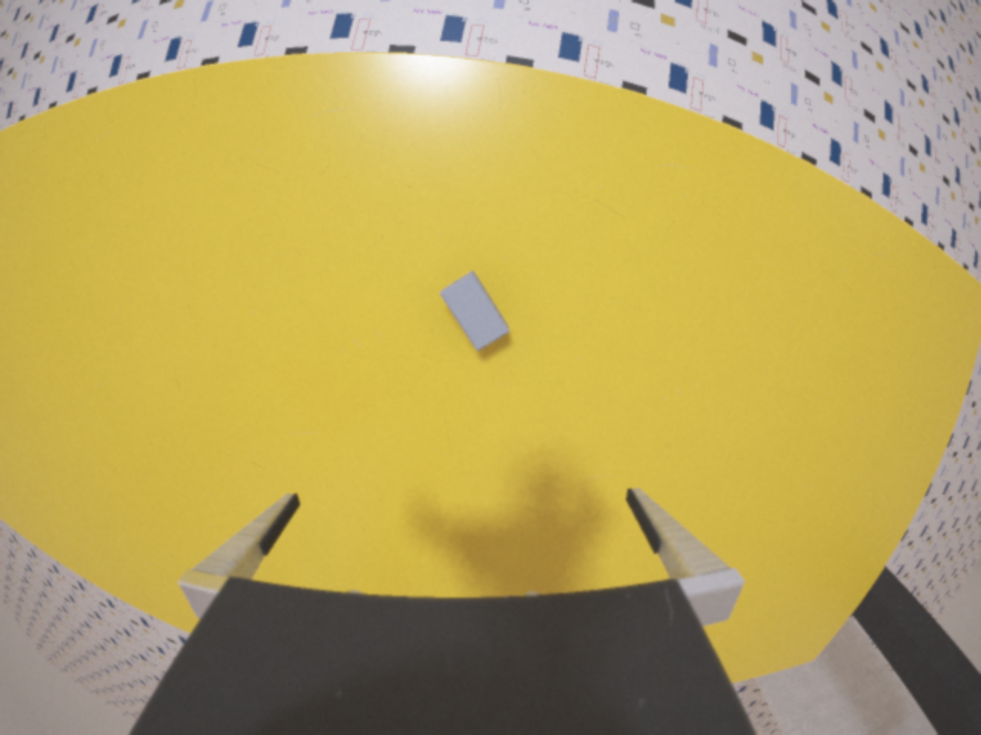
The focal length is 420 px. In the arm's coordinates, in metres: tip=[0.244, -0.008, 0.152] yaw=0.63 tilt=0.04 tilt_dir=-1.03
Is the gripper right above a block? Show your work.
Block: at (475, 310)
Where the gripper would land: (471, 366)
Offset right in the image: about 0.005 m
Offset up in the image: about 0.037 m
Image right, in the arm's axes = (cos(yaw), sin(yaw)) = (cos(0.63), sin(0.63)) = (0.808, 0.589)
Image up, in the arm's axes = (-sin(yaw), cos(yaw)) = (-0.589, 0.808)
Move = offset right * image right + offset up * image up = 0.005 * (0.808, 0.589) + 0.037 * (-0.589, 0.808) = (-0.018, 0.033) m
New position = tip + move = (0.244, -0.008) + (-0.018, 0.033) = (0.226, 0.025) m
Distance to move = sqrt((-0.018)^2 + 0.033^2) = 0.038 m
Lined up (within 0.02 m)? 0.038 >= 0.02, so no
